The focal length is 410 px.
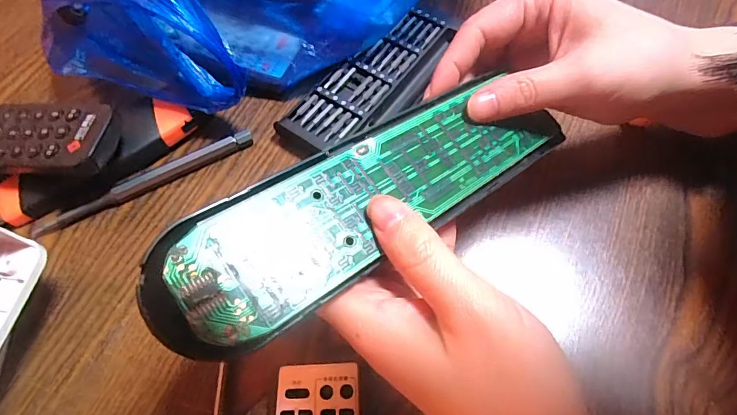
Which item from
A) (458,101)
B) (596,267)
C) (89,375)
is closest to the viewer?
(458,101)

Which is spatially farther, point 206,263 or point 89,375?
point 89,375

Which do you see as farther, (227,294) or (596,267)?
(596,267)

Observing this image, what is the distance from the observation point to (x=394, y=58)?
30.1cm

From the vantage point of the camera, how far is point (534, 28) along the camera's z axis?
19.1 centimetres

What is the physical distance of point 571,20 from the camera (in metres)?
0.18

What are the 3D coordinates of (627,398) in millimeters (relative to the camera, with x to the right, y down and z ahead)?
(131, 97, 210)

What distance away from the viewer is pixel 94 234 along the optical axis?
0.821ft

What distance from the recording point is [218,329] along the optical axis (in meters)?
0.12

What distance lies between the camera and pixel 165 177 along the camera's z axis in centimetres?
26.3

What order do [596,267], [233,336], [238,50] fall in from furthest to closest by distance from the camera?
1. [238,50]
2. [596,267]
3. [233,336]

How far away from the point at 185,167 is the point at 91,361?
4.72 inches

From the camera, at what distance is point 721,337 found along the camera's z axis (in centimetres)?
22.1

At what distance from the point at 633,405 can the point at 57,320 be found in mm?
307

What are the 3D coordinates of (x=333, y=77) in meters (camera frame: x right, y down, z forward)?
(-0.025, -0.091, 0.292)

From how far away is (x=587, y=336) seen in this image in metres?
0.23

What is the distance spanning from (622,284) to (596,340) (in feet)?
0.12

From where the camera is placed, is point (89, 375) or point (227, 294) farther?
point (89, 375)

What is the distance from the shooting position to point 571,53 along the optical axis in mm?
181

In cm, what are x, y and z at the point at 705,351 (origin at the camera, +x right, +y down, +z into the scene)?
(17.9, 7.6, 21.9)

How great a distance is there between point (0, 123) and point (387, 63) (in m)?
0.25

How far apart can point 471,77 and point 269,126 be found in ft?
0.48

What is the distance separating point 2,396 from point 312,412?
0.16 m
